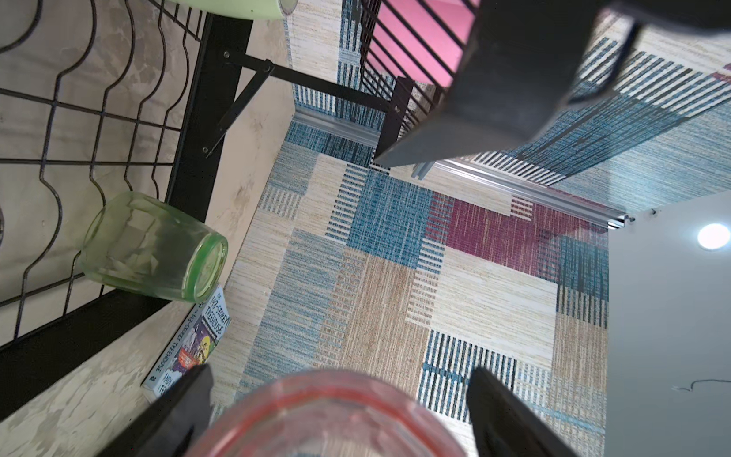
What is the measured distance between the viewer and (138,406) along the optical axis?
0.44 m

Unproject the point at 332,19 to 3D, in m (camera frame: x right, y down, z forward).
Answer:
(-0.064, -0.367, 0.533)

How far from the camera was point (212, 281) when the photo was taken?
0.914 ft

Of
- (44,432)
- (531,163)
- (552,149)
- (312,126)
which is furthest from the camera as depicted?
(312,126)

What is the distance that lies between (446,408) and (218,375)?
1.712ft

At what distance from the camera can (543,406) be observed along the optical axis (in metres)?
0.74

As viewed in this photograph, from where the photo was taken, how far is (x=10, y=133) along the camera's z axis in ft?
0.52

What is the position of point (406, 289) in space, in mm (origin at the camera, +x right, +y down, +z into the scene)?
(97, 140, 760)

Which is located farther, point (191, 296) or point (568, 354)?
point (568, 354)

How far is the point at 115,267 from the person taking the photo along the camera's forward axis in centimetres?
23.4

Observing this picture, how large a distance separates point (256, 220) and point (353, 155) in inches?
12.38

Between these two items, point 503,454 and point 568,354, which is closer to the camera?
point 503,454

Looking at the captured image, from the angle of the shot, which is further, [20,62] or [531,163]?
[531,163]

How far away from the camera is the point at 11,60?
0.479 ft

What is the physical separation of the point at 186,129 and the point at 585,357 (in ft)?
3.09

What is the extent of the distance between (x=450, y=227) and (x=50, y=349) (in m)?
0.76

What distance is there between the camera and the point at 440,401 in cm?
71.3

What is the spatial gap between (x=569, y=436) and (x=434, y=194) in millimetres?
596

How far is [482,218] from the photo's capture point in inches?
32.53

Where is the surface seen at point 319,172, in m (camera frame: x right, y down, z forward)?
(-0.130, -0.145, 0.802)

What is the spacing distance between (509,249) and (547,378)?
0.29 m

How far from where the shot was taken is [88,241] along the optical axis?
0.768 feet

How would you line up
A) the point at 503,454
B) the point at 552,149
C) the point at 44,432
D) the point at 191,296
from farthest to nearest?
the point at 552,149
the point at 44,432
the point at 191,296
the point at 503,454
